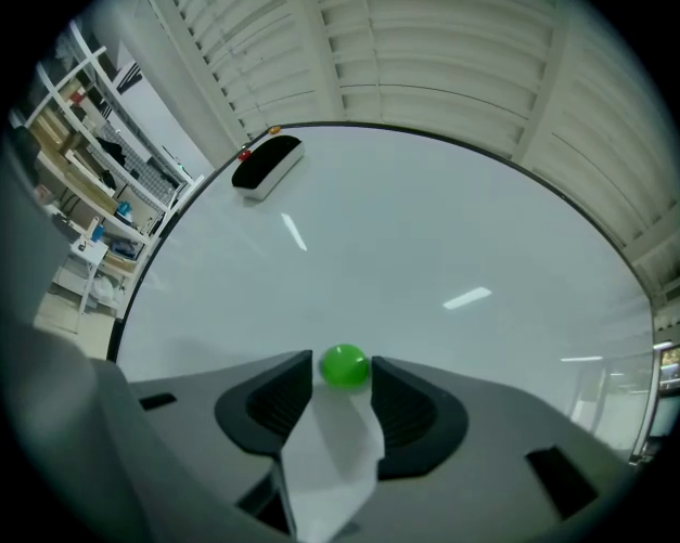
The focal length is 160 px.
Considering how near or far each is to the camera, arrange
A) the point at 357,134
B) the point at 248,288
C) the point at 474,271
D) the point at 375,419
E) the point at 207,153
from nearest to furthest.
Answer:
the point at 375,419 → the point at 474,271 → the point at 248,288 → the point at 357,134 → the point at 207,153

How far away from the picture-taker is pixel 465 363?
0.317 ft

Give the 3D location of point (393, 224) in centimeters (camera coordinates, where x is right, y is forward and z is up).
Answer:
(5.2, 15.3, 4.6)

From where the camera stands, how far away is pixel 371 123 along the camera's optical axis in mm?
252

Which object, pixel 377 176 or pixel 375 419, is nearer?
pixel 375 419

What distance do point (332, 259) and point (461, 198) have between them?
16.3 centimetres

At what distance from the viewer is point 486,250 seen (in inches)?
4.99

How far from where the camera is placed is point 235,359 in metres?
0.125

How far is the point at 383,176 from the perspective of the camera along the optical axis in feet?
0.603

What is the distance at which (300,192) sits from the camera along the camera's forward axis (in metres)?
0.194

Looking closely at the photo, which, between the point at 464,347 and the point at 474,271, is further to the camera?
the point at 474,271

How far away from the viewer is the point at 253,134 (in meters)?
1.757

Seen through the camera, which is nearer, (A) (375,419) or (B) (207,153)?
(A) (375,419)

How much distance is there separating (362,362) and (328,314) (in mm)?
46

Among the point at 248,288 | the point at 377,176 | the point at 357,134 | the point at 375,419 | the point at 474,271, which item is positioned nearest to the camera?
the point at 375,419

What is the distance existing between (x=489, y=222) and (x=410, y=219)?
93mm

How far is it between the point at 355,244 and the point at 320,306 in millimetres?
64

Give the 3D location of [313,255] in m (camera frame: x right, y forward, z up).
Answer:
(-0.025, 0.154, 0.015)

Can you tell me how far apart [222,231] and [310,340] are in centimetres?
19.0

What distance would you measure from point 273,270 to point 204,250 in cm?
12.9

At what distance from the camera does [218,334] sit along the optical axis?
0.138 meters

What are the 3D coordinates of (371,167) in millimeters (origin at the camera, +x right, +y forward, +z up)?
(41, 194, 138)

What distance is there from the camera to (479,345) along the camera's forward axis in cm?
9.9
